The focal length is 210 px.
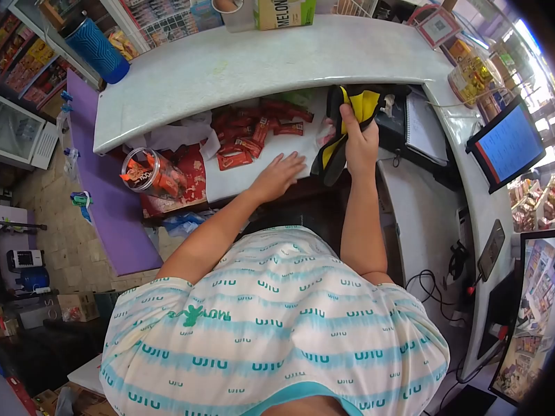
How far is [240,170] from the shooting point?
0.559 m

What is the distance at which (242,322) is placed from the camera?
0.185 meters

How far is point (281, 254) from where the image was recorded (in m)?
0.311

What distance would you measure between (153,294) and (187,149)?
440 millimetres

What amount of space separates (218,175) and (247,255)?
0.294m

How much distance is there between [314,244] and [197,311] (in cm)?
26.7

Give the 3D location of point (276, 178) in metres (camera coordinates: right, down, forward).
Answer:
(-0.001, -0.067, 0.494)

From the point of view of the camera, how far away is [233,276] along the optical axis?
246 millimetres

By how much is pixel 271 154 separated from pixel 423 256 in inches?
22.70

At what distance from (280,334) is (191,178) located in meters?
0.478

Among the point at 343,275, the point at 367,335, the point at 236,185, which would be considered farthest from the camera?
the point at 236,185

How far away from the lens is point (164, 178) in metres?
0.404

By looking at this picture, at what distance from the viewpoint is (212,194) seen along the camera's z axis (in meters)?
0.543

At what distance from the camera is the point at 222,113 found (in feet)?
1.801

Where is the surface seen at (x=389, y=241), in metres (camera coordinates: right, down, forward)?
(0.565, 0.164, 0.960)

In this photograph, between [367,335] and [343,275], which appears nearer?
[367,335]

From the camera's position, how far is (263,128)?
0.523 m

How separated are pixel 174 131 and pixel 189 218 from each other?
0.261m

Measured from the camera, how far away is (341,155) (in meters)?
0.333

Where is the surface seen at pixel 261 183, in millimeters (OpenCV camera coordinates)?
(-38, -57, 496)

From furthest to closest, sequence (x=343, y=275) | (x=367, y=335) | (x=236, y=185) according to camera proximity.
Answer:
(x=236, y=185) → (x=343, y=275) → (x=367, y=335)
